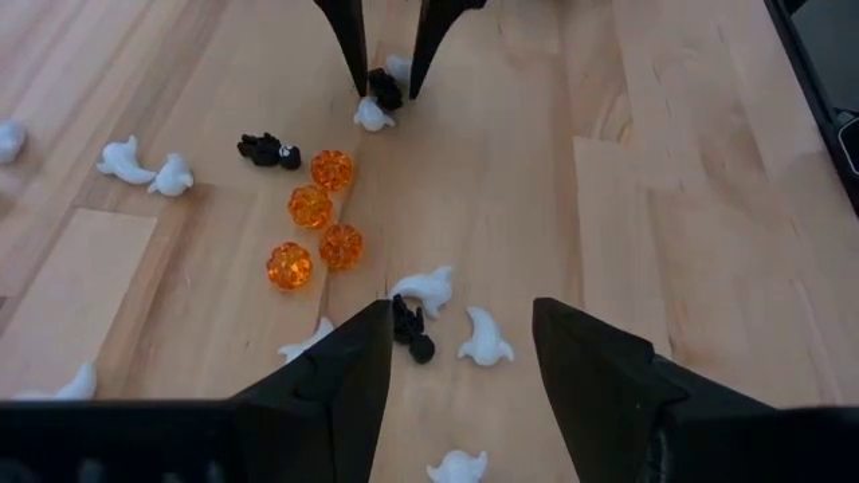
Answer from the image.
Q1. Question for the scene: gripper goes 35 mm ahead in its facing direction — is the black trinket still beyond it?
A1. yes

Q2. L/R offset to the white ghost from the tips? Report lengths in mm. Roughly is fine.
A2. 15 right

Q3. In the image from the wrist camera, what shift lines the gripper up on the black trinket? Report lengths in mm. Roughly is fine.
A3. 21 left and 54 down

